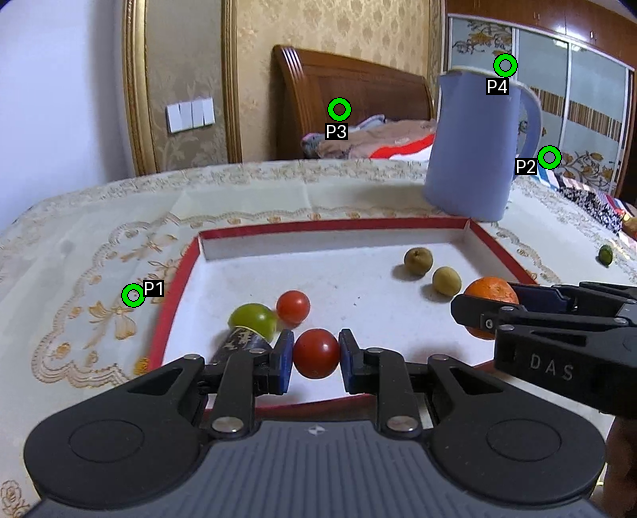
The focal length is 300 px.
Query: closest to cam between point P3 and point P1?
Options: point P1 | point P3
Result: point P1
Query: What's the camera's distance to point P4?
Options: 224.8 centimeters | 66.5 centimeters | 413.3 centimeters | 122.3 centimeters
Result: 224.8 centimeters
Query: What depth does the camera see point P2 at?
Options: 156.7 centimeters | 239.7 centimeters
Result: 239.7 centimeters
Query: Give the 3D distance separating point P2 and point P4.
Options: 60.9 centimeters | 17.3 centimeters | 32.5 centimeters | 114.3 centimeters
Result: 114.3 centimeters
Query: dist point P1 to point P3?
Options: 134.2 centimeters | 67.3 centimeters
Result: 134.2 centimeters
